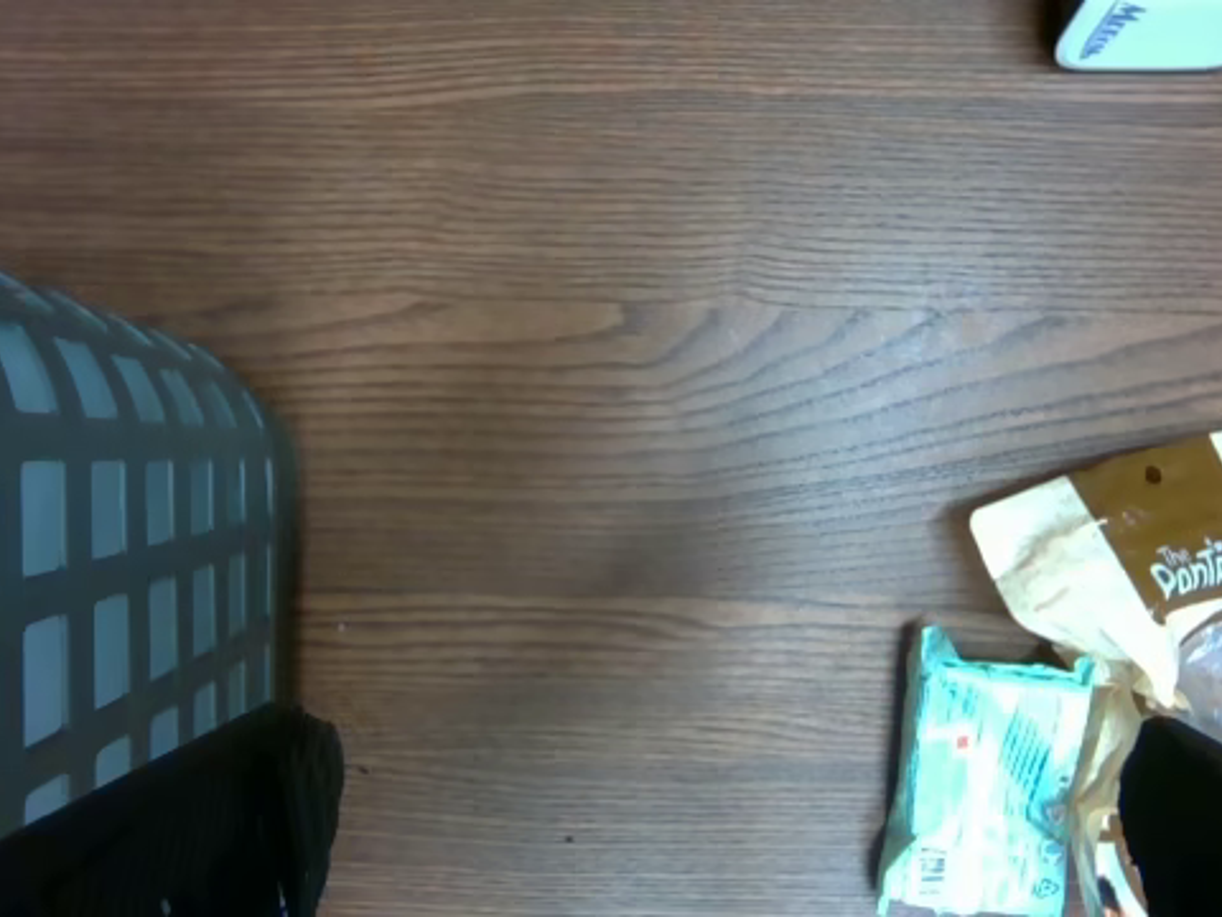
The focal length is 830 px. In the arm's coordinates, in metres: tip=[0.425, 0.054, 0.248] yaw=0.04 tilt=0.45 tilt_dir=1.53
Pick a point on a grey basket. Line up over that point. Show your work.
Grey basket: pixel (98, 457)
Spot straight below the gripper: (694, 538)
Offset right in the image ≈ -0.145 m
Offset up in the image ≈ 0.033 m
Image right, in the arm's axes = (cos(yaw), sin(yaw)) = (cos(0.04), sin(0.04)) = (0.999, 0.040)
Image up, in the arm's axes = (-sin(yaw), cos(yaw)) = (-0.040, 0.999)
Move = offset right · image right + offset up · image up = -0.145 · (0.999, 0.040) + 0.033 · (-0.040, 0.999) = (-0.146, 0.027) m
Target = tip + move = (0.425, 0.054) + (-0.146, 0.027) = (0.279, 0.081) m
Length of the move = √((-0.146)² + 0.027²) = 0.148 m
Lined up to begin with (within 0.02 m)? 0.148 ≥ 0.02, so no
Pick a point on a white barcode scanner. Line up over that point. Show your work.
White barcode scanner: pixel (1202, 39)
Spot straight below the gripper: (694, 538)
Offset right in the image ≈ 0.196 m
Offset up in the image ≈ 0.199 m
Image right, in the arm's axes = (cos(yaw), sin(yaw)) = (cos(0.04), sin(0.04)) = (0.999, 0.040)
Image up, in the arm's axes = (-sin(yaw), cos(yaw)) = (-0.040, 0.999)
Move = offset right · image right + offset up · image up = 0.196 · (0.999, 0.040) + 0.199 · (-0.040, 0.999) = (0.188, 0.207) m
Target = tip + move = (0.425, 0.054) + (0.188, 0.207) = (0.613, 0.261) m
Length of the move = √(0.188² + 0.207²) = 0.280 m
Lined up to begin with (within 0.02 m)? 0.280 ≥ 0.02, so no
